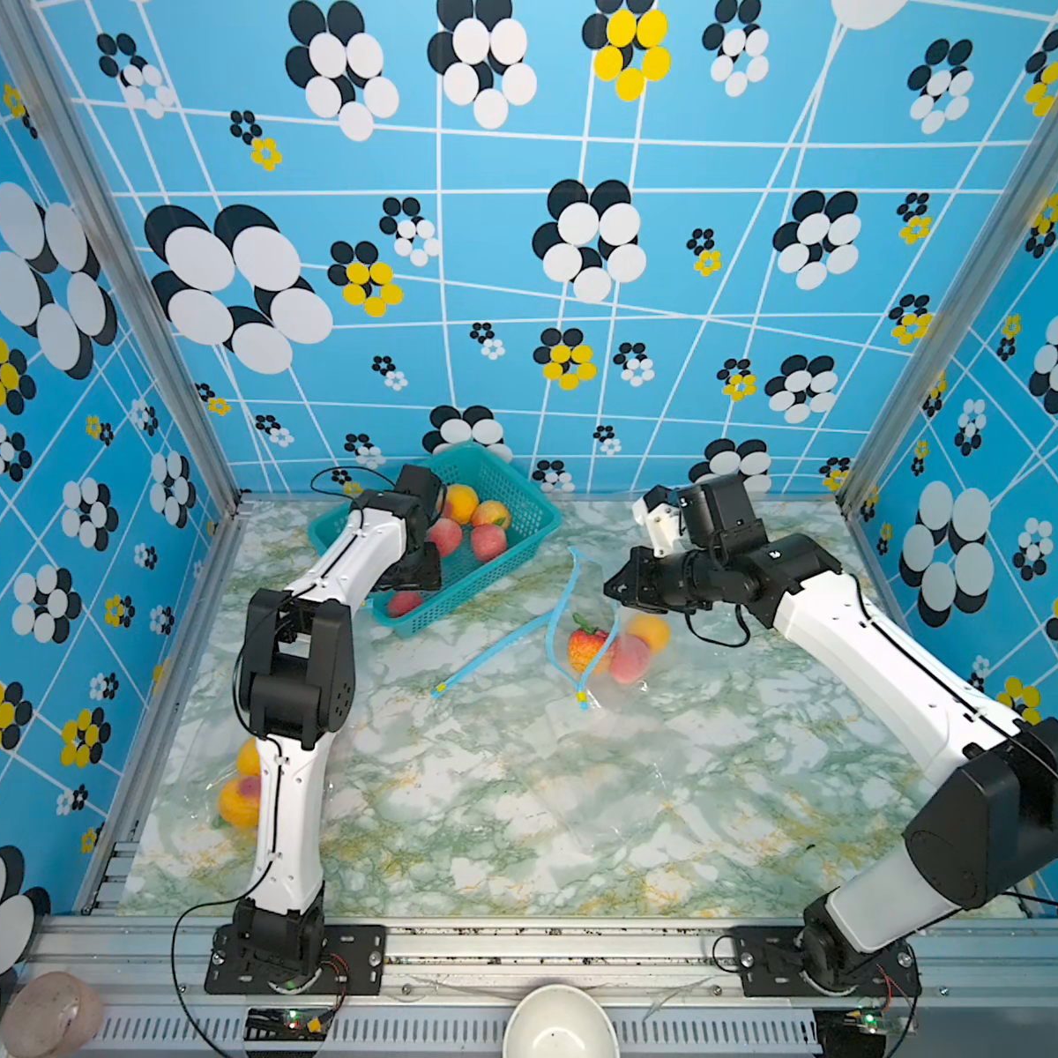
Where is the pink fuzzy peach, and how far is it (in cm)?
(632, 659), 87.9 cm
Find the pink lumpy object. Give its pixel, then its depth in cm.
(53, 1012), 71.1 cm
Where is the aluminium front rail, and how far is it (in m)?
(455, 982), 0.744 m
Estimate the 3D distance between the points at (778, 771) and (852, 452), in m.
0.63
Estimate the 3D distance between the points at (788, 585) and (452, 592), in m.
0.51
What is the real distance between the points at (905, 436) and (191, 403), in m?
1.21
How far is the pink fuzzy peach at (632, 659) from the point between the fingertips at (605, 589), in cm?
12.2
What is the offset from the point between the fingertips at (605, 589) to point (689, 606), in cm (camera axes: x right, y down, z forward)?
7.3, 1.3, -11.2
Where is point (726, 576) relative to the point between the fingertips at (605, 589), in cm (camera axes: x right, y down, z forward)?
7.7, -2.3, -21.8
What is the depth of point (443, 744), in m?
0.92
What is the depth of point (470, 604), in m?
1.08
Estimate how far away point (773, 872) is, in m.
0.82
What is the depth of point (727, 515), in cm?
63.2
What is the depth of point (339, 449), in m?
1.19
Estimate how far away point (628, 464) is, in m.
1.22
